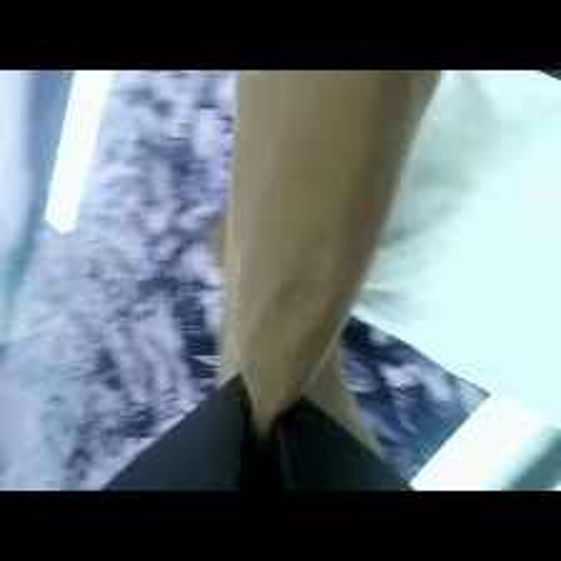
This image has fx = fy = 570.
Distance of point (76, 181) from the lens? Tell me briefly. The distance from the camera to point (76, 181) is 718 mm.
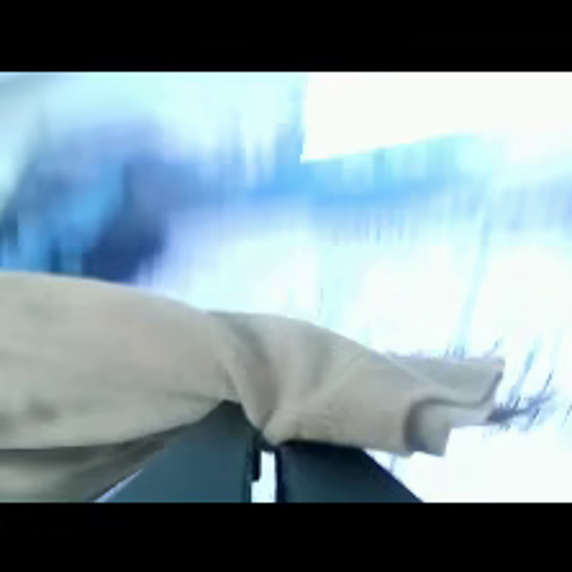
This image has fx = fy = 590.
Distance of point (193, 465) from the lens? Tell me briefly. The distance from the camera to point (193, 465) is 103 mm.
